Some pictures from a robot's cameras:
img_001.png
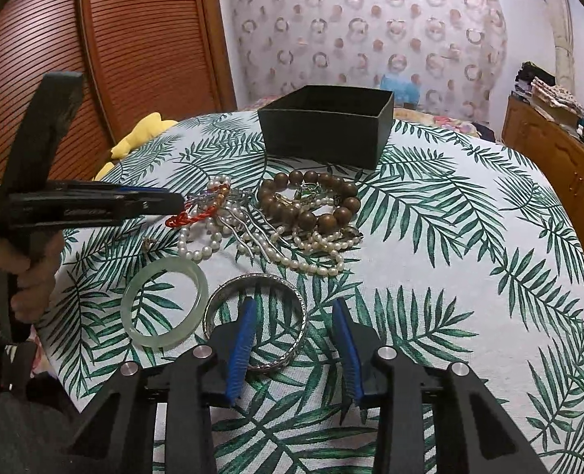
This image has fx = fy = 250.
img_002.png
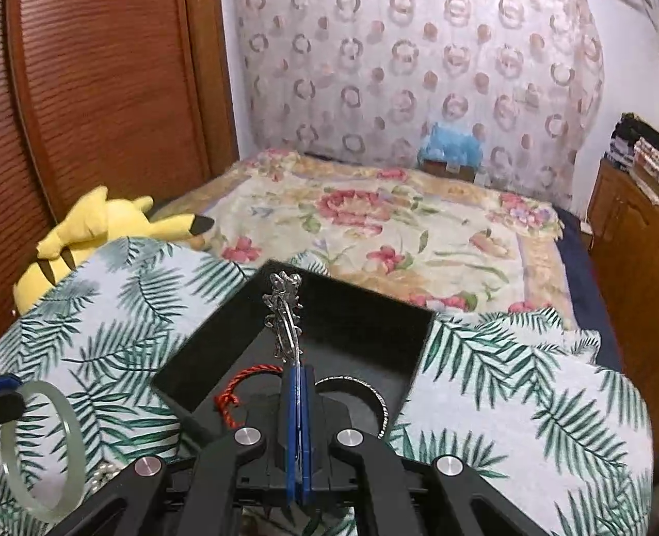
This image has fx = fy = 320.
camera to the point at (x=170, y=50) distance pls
approximately 0.896 m
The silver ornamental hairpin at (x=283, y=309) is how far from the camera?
approximately 0.146 m
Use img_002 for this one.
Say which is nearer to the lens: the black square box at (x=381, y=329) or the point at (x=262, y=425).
the point at (x=262, y=425)
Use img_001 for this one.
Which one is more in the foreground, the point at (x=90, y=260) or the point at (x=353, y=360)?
the point at (x=353, y=360)
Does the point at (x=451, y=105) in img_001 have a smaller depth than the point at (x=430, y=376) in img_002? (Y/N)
N
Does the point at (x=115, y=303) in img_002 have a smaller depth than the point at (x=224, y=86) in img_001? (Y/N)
Y
